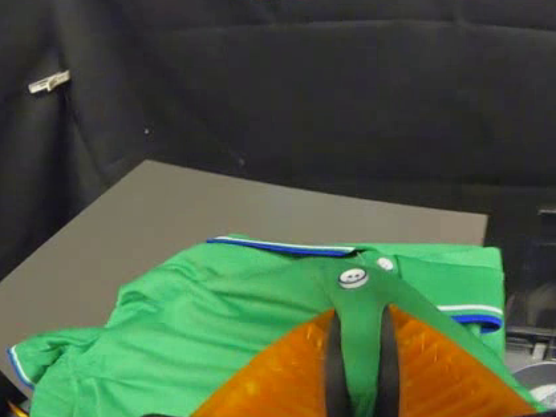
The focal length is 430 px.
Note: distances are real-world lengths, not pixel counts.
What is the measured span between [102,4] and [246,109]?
0.423 metres

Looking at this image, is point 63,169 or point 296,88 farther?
point 63,169

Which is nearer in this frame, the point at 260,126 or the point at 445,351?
the point at 445,351

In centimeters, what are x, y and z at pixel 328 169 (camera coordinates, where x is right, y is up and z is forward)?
(10.5, 9.4, 90.8)

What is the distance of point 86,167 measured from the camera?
100.6 centimetres

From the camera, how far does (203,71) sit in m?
0.832

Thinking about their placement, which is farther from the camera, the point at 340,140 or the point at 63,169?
the point at 63,169

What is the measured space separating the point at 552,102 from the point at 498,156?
161mm

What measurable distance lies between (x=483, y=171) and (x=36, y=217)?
3.271 ft

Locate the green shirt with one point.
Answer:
(198, 333)

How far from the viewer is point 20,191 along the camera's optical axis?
879 mm

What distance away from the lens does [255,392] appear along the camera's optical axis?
3.87 inches

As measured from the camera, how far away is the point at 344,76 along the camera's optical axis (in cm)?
73.0

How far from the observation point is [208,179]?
1.430 feet

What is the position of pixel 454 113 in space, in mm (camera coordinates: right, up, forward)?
(308, 187, 701)

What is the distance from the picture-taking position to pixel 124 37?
2.763 feet

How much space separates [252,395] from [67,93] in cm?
100.2

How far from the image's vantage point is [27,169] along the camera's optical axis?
880 mm
